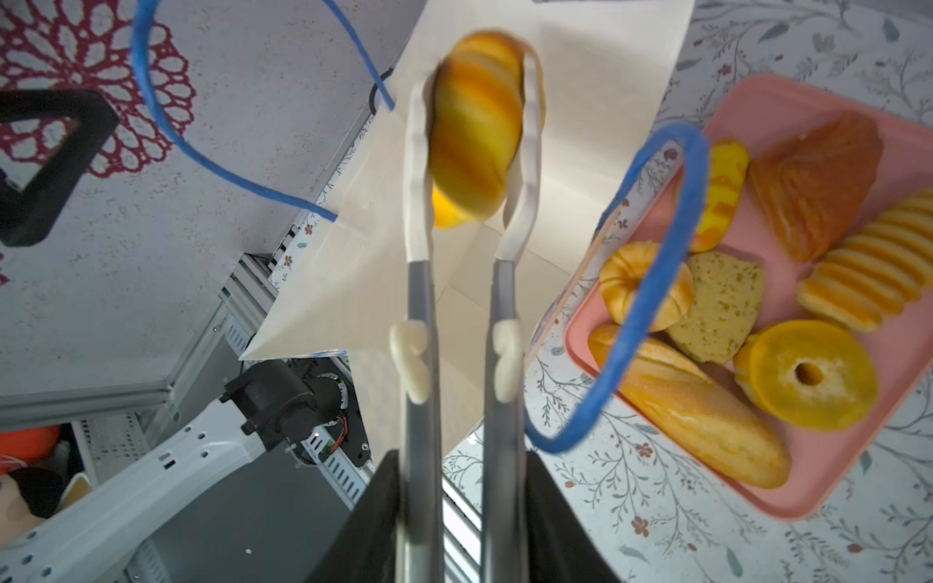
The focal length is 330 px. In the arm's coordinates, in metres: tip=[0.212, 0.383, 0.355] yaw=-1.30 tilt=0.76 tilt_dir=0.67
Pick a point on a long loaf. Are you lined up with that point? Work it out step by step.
Long loaf: pixel (701, 419)
Going straight down, the gripper lands at: (460, 470)
Gap right in the picture ≈ 0.135 m
Gap up in the picture ≈ -0.023 m, ignoring height (the point only appears above the landing spot because of the viewpoint)
Picture right, in the arm's axes = (cos(yaw), sin(yaw)) = (cos(-1.30), sin(-1.30)) = (0.267, -0.964)
Picture up, in the arm's axes = (-sin(yaw), cos(yaw)) = (0.964, 0.267)
Move = gap right × picture right + gap up × picture up = 0.135 × (0.267, -0.964) + (-0.023) × (0.964, 0.267) = (0.014, -0.136) m
Target = tip + move = (0.212, 0.383) + (0.014, -0.136) = (0.226, 0.247) m
Length of the move = √(0.014² + (-0.136)²) = 0.137 m
Lined up (within 0.02 m)? 0.137 ≥ 0.02, so no
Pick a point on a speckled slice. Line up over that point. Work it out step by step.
Speckled slice: pixel (717, 307)
Going straight down, the gripper lands at: (460, 470)
Gap right in the picture ≈ 0.171 m
Gap up in the picture ≈ 0.078 m
Picture right, in the arm's axes = (cos(yaw), sin(yaw)) = (cos(-1.30), sin(-1.30)) = (0.267, -0.964)
Picture up, in the arm's axes = (-sin(yaw), cos(yaw)) = (0.964, 0.267)
Move = gap right × picture right + gap up × picture up = 0.171 × (0.267, -0.964) + 0.078 × (0.964, 0.267) = (0.121, -0.144) m
Target = tip + move = (0.212, 0.383) + (0.121, -0.144) = (0.333, 0.239) m
Length of the move = √(0.121² + (-0.144)²) = 0.188 m
Lined up before the move (within 0.02 m)? 0.188 ≥ 0.02, so no
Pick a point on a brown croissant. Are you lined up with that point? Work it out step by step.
Brown croissant: pixel (818, 181)
Going straight down, the gripper lands at: (460, 470)
Gap right in the picture ≈ 0.261 m
Gap up in the picture ≈ 0.184 m
Picture right, in the arm's axes = (cos(yaw), sin(yaw)) = (cos(-1.30), sin(-1.30)) = (0.267, -0.964)
Picture up, in the arm's axes = (-sin(yaw), cos(yaw)) = (0.964, 0.267)
Move = gap right × picture right + gap up × picture up = 0.261 × (0.267, -0.964) + 0.184 × (0.964, 0.267) = (0.247, -0.202) m
Target = tip + move = (0.212, 0.383) + (0.247, -0.202) = (0.459, 0.181) m
Length of the move = √(0.247² + (-0.202)²) = 0.319 m
Lined up (within 0.02 m)? 0.319 ≥ 0.02, so no
